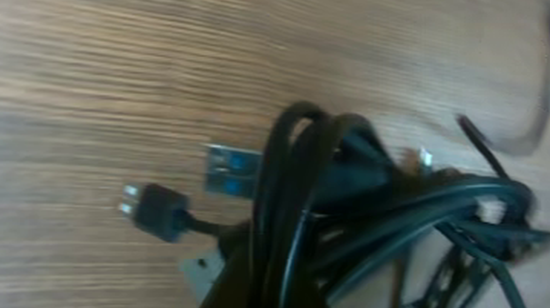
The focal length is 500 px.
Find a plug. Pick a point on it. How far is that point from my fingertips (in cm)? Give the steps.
Where the fingertips would meet: pixel (265, 270), depth ≈ 9.5 cm
Plug: pixel (155, 206), depth ≈ 21.5 cm
Ahead = object depth − fingertip depth = 21.5 − 9.5 = 12.0 cm
Right of the fingertips ≈ -4.9 cm
Down from the fingertips ≈ 1.4 cm
Distance = √(ahead² + right² + down²) = √(12.0² + (-4.9)² + 1.4²) = 13.0 cm
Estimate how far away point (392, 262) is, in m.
0.26
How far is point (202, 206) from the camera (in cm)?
22.4
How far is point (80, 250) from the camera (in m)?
0.20
